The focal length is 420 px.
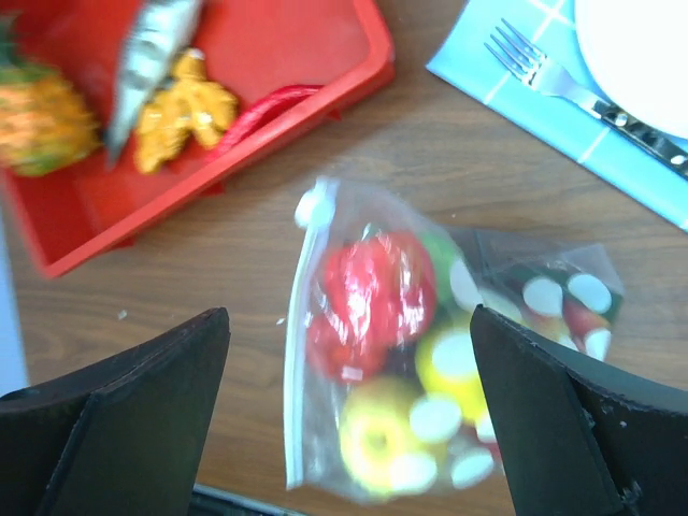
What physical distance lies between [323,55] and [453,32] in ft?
0.379

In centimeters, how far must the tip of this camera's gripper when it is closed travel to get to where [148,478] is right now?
7.8

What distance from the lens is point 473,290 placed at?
22.8cm

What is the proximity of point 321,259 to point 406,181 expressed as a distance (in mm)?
174

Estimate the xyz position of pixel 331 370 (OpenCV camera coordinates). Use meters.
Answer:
(-0.013, 0.066, 0.264)

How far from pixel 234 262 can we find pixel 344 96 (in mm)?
227

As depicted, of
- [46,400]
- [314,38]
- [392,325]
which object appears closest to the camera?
[46,400]

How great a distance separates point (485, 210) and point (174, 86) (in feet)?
1.052

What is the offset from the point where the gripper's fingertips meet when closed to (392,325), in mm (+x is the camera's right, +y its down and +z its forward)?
(23, 15, 82)

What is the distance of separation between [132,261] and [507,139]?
0.438m

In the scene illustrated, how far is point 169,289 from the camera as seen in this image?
49.5 centimetres

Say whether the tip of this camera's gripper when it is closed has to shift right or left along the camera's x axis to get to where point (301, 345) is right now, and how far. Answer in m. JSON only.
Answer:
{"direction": "left", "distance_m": 0.029}

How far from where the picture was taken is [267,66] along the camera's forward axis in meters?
0.397

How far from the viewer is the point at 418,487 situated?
25.1cm

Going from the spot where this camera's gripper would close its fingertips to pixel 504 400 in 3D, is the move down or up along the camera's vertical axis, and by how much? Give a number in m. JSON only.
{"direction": "down", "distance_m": 0.019}

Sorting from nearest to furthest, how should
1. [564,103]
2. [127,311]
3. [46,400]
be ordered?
[46,400]
[564,103]
[127,311]

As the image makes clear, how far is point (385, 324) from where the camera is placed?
23.3 centimetres

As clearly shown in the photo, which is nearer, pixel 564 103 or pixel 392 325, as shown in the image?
pixel 392 325

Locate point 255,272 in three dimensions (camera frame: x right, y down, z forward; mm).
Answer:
(-102, 8, 446)

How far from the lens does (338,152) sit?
0.389m

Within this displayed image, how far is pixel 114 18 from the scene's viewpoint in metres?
0.458

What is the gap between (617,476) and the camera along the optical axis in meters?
0.067

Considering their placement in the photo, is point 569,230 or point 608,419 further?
point 569,230

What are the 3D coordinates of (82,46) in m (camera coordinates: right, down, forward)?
(-0.311, -0.250, 0.480)

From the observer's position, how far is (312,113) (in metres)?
0.308

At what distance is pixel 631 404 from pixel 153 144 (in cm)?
46.7
